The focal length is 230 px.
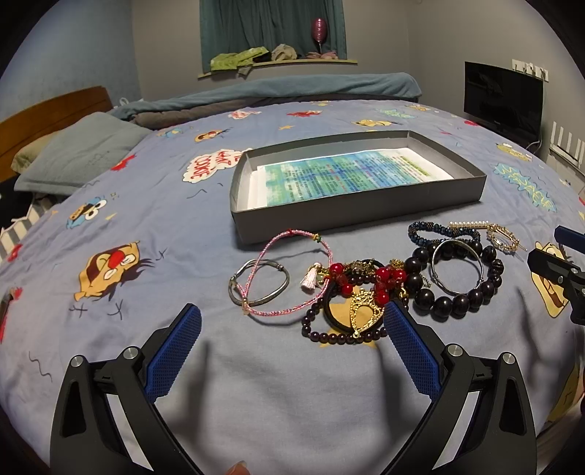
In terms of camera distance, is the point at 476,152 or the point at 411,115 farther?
the point at 411,115

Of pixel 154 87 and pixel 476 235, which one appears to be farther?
pixel 154 87

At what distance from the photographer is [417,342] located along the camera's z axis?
71 millimetres

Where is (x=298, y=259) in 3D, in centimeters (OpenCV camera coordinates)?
(0.5, 1.4, 18.2)

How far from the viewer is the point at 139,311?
145 millimetres

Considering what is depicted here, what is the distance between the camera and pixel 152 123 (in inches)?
35.78

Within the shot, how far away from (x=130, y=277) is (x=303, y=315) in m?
0.173

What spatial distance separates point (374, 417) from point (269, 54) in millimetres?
2587

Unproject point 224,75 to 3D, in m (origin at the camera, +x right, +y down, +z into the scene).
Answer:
(-0.667, -1.625, 1.682)

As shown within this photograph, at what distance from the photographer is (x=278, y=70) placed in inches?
68.73

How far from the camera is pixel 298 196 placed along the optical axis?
260 mm

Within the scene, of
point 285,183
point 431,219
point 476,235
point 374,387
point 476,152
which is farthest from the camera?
point 476,152

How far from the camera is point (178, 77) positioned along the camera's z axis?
1579mm

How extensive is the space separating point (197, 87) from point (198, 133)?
5.490ft

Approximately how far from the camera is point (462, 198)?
0.657 feet

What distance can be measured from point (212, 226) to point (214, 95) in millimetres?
1072

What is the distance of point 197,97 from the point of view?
3.075ft

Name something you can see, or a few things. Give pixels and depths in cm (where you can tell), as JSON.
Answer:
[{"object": "gold pendant", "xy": [365, 311], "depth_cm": 13.7}, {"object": "shallow grey box", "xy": [365, 210], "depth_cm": 19.4}, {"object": "pink cord bracelet", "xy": [289, 272]}, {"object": "silver bangle", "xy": [259, 283]}, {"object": "dark bead bracelet", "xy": [457, 289]}]
